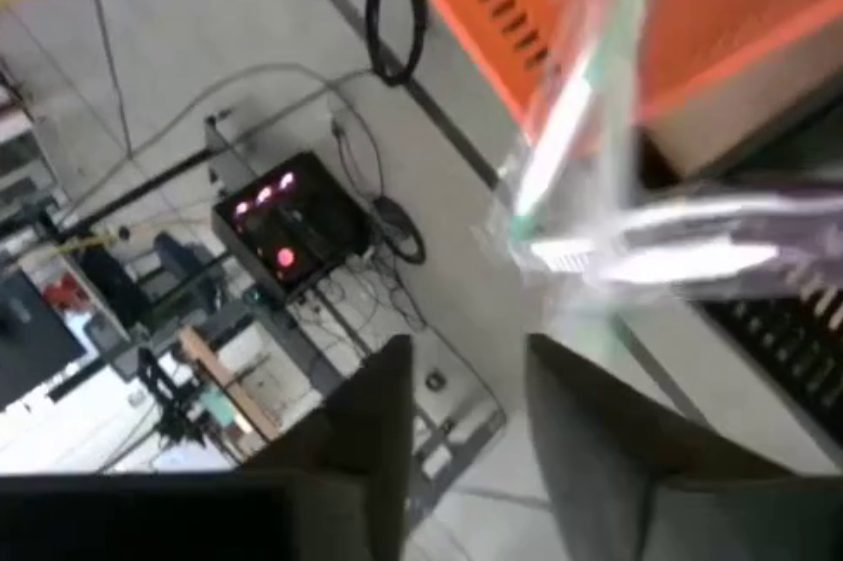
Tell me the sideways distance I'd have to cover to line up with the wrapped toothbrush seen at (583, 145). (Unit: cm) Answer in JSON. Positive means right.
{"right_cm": 3.8}
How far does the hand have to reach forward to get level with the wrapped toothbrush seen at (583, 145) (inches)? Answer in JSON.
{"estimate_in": 2.6}
